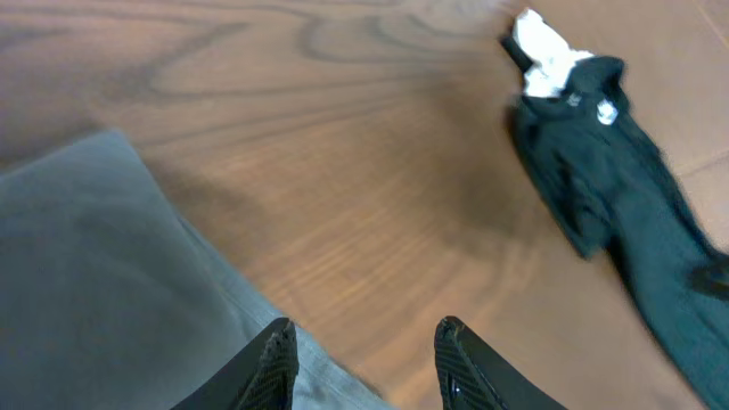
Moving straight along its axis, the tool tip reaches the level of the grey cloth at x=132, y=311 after 5.4 cm.
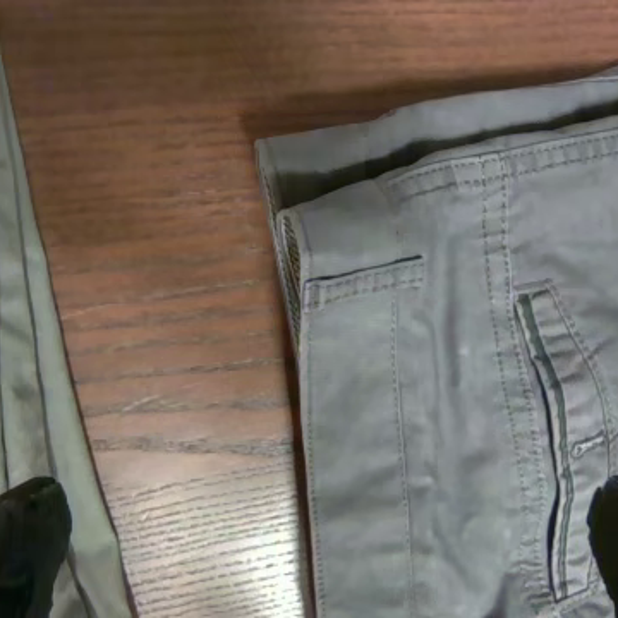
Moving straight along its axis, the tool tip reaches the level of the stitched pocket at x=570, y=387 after 11.7 cm.
